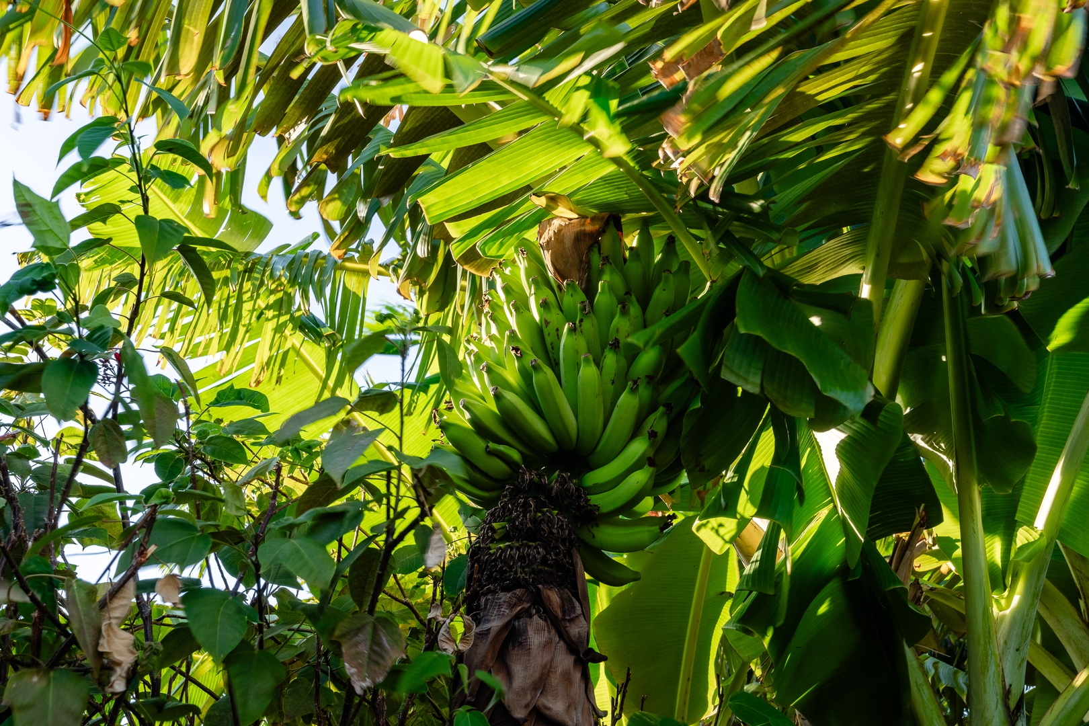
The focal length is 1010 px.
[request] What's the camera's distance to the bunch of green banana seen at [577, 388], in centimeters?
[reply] about 174.9 cm
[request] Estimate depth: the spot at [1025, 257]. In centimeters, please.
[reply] about 143.0 cm
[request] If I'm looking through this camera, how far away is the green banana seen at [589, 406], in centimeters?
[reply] about 173.9 cm
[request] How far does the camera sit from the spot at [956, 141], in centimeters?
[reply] about 137.6 cm
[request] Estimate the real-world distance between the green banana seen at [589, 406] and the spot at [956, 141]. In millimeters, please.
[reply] about 712 mm
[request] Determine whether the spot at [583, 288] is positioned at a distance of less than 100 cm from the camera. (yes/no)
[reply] no
